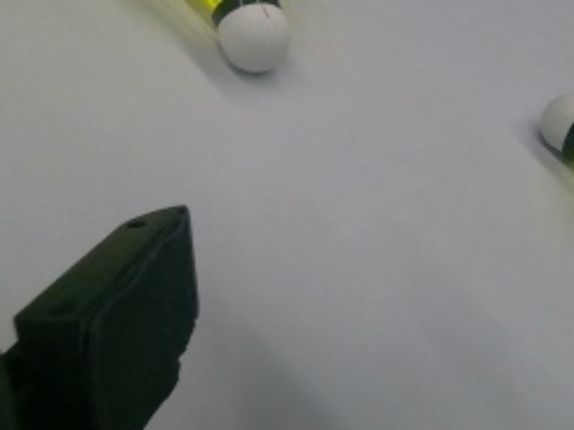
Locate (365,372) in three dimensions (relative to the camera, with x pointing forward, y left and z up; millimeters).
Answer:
(142, -22, -44)

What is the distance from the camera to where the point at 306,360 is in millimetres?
141

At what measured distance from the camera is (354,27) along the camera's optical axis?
0.238 metres

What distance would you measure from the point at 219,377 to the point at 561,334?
0.113 m

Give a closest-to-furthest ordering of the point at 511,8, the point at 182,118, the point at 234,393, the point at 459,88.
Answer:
the point at 234,393
the point at 182,118
the point at 459,88
the point at 511,8

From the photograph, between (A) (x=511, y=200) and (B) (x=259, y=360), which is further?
(A) (x=511, y=200)

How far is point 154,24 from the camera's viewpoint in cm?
20.4

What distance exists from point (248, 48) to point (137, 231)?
0.386ft

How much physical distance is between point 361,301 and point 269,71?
10.2 centimetres

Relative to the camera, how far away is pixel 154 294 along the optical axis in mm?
81

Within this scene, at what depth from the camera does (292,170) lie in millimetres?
178

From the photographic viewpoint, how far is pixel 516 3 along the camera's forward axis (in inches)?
11.75

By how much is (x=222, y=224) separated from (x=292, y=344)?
0.042m

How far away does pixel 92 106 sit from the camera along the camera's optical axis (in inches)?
6.85

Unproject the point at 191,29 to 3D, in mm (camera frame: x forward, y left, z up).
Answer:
(208, 37, 74)

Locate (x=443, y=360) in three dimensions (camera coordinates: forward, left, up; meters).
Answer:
(0.149, -0.047, -0.044)

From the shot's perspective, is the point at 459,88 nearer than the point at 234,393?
No

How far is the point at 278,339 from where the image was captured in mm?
143

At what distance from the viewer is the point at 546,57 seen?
270 mm

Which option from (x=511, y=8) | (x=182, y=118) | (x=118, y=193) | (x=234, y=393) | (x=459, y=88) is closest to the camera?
(x=234, y=393)

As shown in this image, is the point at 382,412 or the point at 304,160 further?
the point at 304,160

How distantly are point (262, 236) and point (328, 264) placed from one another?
22 mm

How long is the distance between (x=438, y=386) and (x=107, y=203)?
4.30 inches
